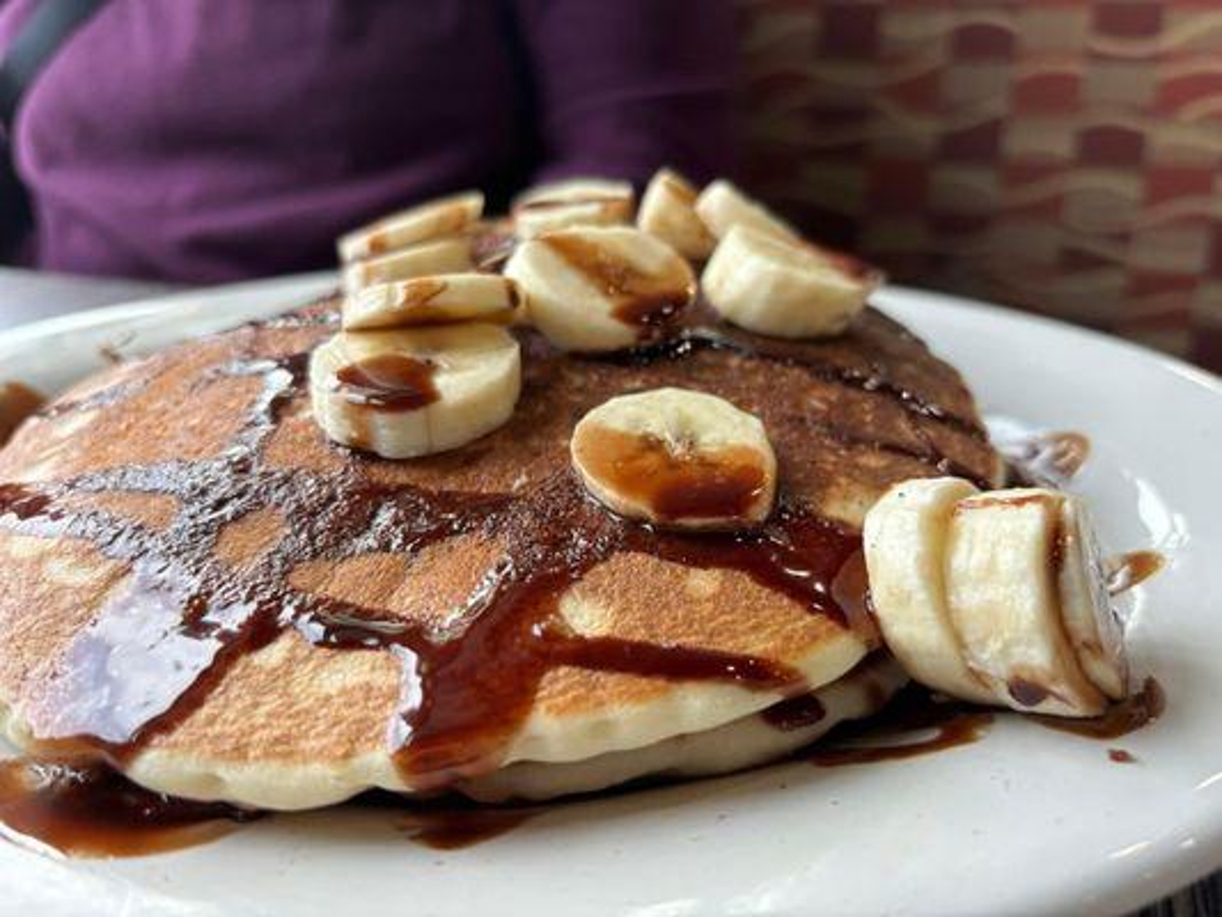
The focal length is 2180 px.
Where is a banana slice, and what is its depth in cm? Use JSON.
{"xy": [918, 583], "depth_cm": 31.0}
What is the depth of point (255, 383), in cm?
37.5
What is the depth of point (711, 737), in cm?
31.3
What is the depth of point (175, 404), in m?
0.377
